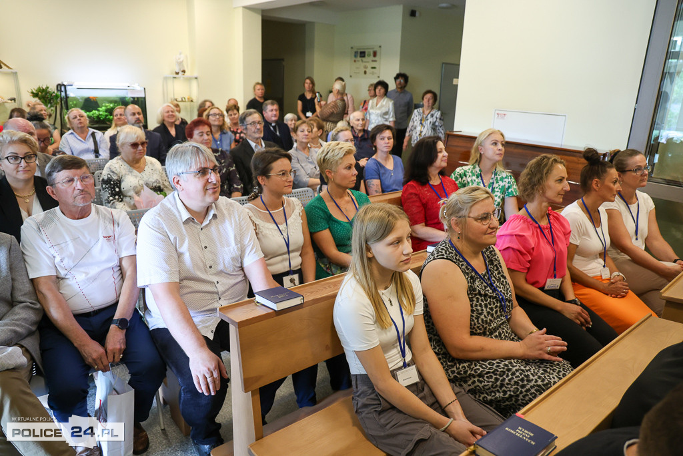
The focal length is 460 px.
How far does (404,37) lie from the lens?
30.1 feet

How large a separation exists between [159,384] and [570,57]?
5042 mm

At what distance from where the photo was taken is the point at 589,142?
193 inches

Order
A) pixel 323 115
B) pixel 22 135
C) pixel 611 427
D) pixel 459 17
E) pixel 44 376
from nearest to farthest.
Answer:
1. pixel 611 427
2. pixel 44 376
3. pixel 22 135
4. pixel 323 115
5. pixel 459 17

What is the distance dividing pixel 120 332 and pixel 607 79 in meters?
4.95

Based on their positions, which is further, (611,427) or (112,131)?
(112,131)

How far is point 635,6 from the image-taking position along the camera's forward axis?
4445mm

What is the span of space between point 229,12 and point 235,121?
3836 mm

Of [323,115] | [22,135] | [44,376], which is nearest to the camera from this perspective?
[44,376]

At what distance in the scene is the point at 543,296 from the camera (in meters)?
2.44

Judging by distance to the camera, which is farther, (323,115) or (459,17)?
(459,17)

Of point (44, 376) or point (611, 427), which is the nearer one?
point (611, 427)

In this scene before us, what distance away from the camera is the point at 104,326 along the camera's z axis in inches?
82.7

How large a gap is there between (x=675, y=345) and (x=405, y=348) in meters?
0.83

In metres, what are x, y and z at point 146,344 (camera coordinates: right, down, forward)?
(-0.86, 0.51, 2.04)

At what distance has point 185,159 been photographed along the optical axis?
2047 millimetres

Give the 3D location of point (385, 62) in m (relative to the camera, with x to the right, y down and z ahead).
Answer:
(0.91, -3.39, 9.46)

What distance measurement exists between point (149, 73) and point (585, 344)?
8732mm

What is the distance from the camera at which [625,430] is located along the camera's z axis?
100cm

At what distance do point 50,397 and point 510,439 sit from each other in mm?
1732

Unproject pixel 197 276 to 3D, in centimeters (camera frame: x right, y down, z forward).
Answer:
(-63, 21, 202)

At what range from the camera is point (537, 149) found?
4.88 meters

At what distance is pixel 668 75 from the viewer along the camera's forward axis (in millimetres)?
4133
